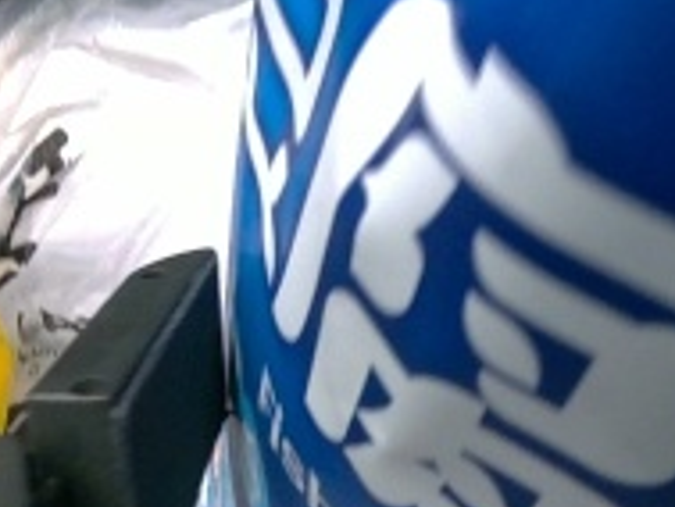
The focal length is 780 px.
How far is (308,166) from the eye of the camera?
0.066 metres

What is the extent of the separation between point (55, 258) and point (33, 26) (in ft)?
0.200

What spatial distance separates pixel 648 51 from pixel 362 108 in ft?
0.074

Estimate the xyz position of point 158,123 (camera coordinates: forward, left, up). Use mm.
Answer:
(221, 50, 37)

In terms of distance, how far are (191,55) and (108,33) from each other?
0.022 meters

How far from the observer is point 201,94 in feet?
0.704

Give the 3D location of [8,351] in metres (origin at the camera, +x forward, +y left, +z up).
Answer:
(0.202, 0.083, -0.025)

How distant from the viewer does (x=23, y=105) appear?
187 millimetres

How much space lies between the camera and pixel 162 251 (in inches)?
8.95

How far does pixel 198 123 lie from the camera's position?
22.4 cm

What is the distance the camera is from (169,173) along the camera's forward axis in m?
0.230

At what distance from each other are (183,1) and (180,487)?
140 millimetres

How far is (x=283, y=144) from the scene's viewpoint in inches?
2.76

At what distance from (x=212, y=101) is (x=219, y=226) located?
0.119 ft

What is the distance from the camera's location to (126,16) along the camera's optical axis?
185 mm

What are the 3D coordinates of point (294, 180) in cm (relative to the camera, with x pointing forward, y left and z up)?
(6.8, 0.4, 0.6)

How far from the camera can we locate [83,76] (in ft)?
0.640
